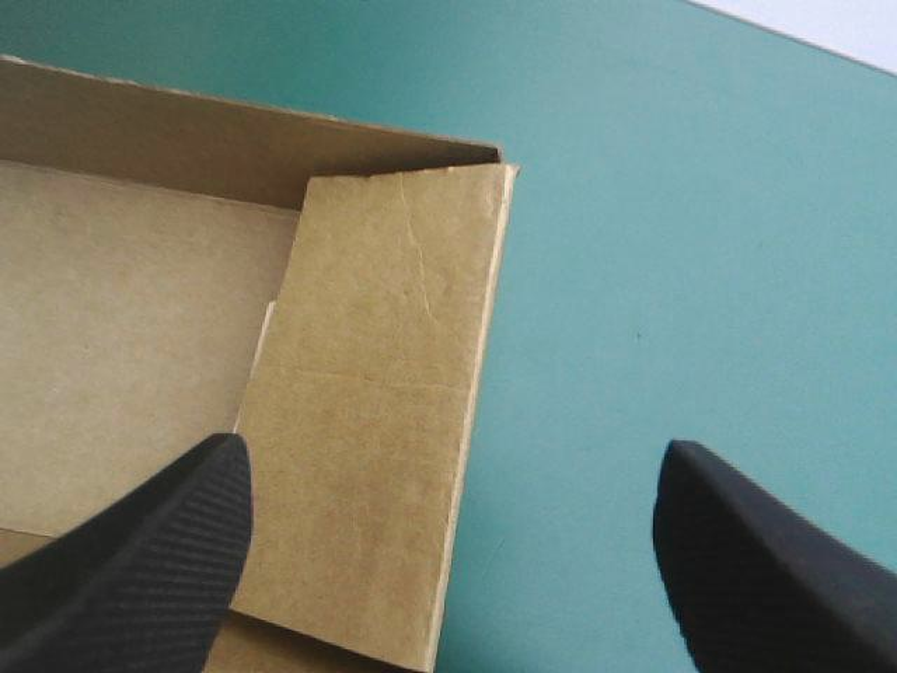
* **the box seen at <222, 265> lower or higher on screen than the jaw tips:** Higher.
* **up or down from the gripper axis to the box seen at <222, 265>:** Down.
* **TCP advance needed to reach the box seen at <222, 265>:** 24.0 cm.
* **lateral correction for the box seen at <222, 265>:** Left.
